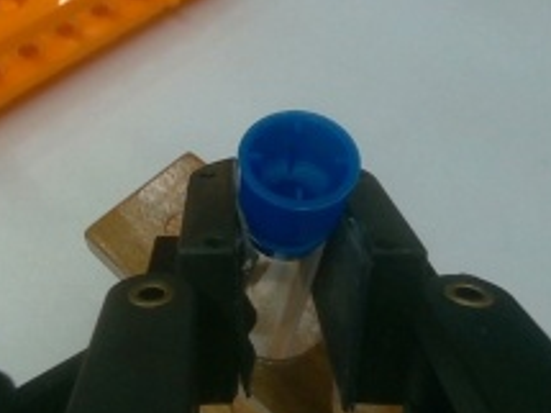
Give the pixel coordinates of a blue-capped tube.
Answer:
(296, 191)

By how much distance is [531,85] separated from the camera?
28.2 cm

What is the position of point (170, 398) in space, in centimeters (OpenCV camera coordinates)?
(-1.0, 1.9, 5.4)

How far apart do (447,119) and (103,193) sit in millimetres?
162

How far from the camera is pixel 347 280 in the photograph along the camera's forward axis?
81 millimetres

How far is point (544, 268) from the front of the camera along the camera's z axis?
22.6cm

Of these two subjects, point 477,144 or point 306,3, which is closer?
point 477,144

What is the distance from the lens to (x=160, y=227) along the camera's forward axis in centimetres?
13.1

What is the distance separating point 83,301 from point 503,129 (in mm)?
201

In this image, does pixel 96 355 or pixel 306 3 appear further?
pixel 306 3

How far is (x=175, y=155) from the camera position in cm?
25.2

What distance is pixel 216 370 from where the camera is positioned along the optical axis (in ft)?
0.268

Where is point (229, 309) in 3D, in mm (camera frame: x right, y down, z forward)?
(-7, 14, 77)

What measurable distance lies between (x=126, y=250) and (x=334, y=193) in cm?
6.4

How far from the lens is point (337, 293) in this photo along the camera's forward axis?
0.279 ft

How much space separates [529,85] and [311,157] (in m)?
0.235

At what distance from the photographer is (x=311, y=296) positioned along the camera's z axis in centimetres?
9.5

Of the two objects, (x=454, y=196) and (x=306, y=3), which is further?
(x=306, y=3)
